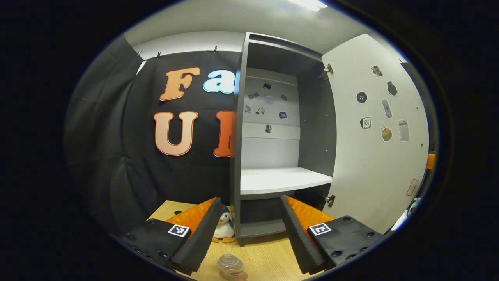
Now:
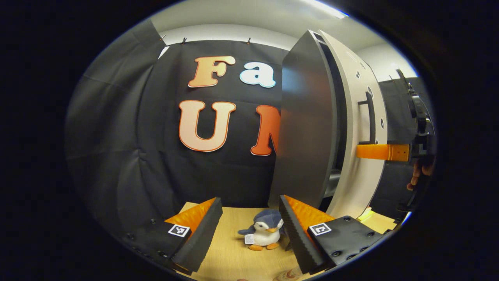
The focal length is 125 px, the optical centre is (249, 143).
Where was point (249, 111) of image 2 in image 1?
[210, 117]
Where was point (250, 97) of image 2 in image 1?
[211, 105]
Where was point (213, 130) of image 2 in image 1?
[180, 136]
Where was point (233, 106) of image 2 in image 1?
[195, 114]
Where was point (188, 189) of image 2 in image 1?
[167, 189]
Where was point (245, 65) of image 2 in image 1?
[209, 75]
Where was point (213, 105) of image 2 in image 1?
[180, 115]
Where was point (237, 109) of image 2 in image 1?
[199, 117]
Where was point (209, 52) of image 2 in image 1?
[178, 65]
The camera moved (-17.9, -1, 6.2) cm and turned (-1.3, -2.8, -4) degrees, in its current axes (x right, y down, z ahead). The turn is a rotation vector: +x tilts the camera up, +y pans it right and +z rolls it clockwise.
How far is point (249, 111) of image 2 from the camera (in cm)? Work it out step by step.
Match in image 1: (210, 117)
Lens distortion: too large to triangulate
Depth by eye: about 61.1 cm
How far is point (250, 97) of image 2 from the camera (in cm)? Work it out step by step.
Match in image 1: (211, 105)
Lens distortion: too large to triangulate
Depth by eye: about 62.6 cm
